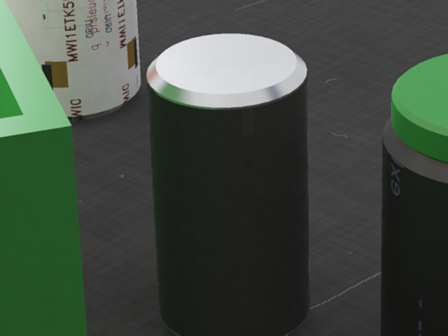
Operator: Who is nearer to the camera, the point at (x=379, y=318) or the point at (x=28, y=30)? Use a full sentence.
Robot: Between the point at (x=379, y=318) and the point at (x=28, y=30), the one that comes first in depth is the point at (x=379, y=318).
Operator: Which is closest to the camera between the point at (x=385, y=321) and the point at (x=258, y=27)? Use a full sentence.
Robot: From the camera's viewpoint, the closer of the point at (x=385, y=321) and the point at (x=258, y=27) is the point at (x=385, y=321).
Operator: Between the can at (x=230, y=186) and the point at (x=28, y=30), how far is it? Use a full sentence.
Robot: Going straight from the point at (x=28, y=30) to the can at (x=230, y=186) covers 24.7 cm.
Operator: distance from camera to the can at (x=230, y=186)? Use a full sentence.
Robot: By my estimate, the can at (x=230, y=186) is 80.1 cm from the camera.
